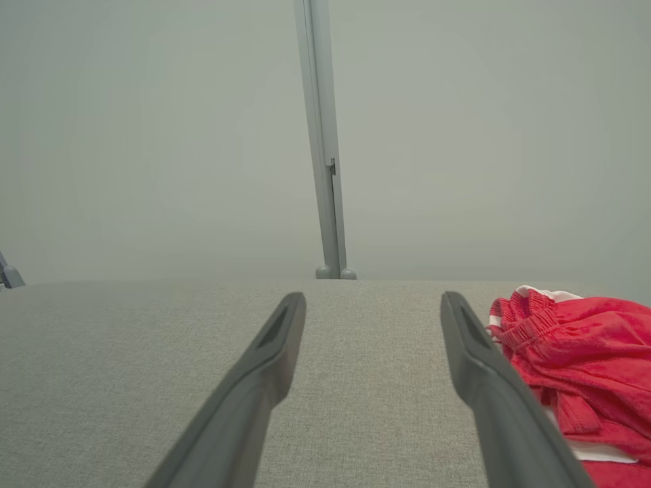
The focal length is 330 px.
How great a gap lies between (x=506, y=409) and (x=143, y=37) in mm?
917

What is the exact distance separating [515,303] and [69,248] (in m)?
1.15

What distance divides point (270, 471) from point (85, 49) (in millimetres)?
925

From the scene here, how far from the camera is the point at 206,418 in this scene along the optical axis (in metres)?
0.06

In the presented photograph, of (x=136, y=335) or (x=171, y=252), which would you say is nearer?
(x=136, y=335)

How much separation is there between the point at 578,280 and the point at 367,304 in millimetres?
594

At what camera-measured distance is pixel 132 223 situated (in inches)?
36.73

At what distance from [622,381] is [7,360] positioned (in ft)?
1.98

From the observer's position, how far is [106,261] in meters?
1.00

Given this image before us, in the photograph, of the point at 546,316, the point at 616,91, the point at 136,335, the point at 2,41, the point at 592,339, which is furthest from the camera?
the point at 2,41

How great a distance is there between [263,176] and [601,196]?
2.404 feet

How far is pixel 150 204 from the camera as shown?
35.40 inches

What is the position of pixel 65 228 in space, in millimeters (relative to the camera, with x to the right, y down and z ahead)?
(-708, -41, 987)

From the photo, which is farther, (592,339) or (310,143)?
(310,143)

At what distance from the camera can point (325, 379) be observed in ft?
1.02

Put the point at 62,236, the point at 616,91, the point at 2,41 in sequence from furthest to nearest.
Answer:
the point at 62,236 → the point at 2,41 → the point at 616,91

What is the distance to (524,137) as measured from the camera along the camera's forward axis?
0.63 metres

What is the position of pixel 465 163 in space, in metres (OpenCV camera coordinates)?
(0.288, -0.167, 0.674)

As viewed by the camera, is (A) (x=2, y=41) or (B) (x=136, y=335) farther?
(A) (x=2, y=41)

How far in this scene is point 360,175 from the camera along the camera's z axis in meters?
0.74

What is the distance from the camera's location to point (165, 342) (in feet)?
1.30

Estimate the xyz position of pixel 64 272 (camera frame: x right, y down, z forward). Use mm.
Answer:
(-769, 85, 1056)

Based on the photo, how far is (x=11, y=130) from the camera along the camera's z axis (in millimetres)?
899
